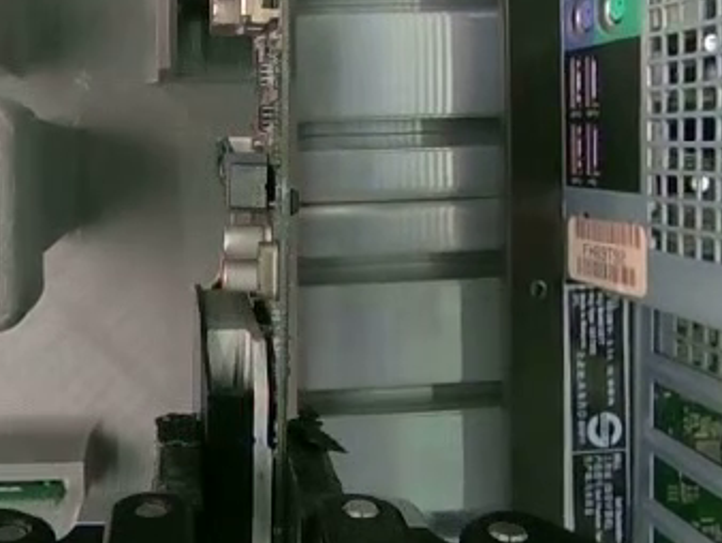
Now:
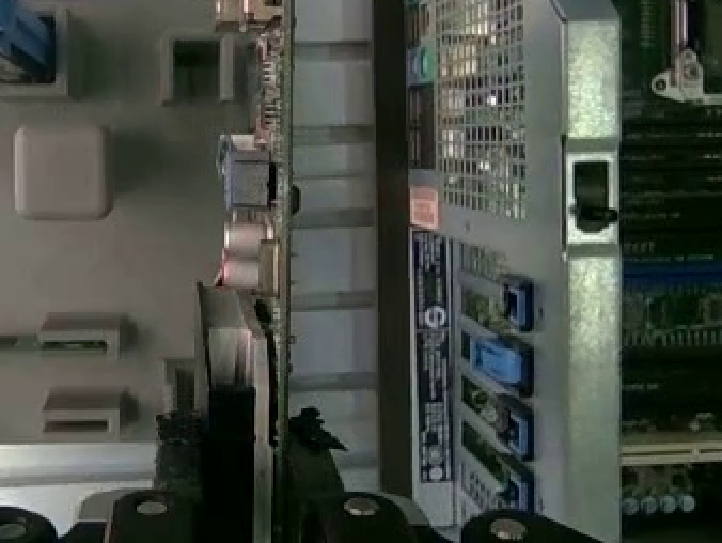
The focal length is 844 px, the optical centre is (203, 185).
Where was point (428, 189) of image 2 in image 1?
[618, 224]
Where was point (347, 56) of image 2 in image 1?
[455, 5]
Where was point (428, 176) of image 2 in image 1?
[618, 202]
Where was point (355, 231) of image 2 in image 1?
[467, 287]
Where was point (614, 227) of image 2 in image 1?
out of view
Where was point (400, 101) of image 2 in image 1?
[551, 76]
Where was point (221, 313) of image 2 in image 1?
on the gripper
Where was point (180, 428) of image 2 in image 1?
on the gripper
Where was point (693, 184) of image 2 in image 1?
out of view
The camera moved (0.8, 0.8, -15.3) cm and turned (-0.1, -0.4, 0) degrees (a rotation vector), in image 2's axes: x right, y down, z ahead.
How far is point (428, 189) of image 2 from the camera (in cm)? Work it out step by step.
Match in image 1: (618, 224)
Lens distortion: small
Without the rotation = (618, 224) rotated by (0.1, 0.4, 0) degrees = (625, 223)
Shift in x = 625 − 428 = 197 px
Pixels from centre = 625 − 203 = 422 px
Depth = (focal length × move right − pixels from centre × move ahead) ÷ shift = (844 × 0.8 − 422 × (-15.3)) ÷ 197 = (675.2 − (-6456.6)) ÷ 197 = 7131.8 ÷ 197 = 36.2 cm
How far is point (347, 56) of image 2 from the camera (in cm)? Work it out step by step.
Match in image 1: (455, 5)
Lens distortion: small
Without the rotation = (455, 5) rotated by (0.1, 0.4, 0) degrees = (462, 3)
Shift in x = 462 − 347 = 115 px
Pixels from centre = 462 − 203 = 259 px
Depth = (focal length × move right − pixels from centre × move ahead) ÷ shift = (844 × 0.8 − 259 × (-15.3)) ÷ 115 = (675.2 − (-3962.7)) ÷ 115 = 4637.9 ÷ 115 = 40.3 cm
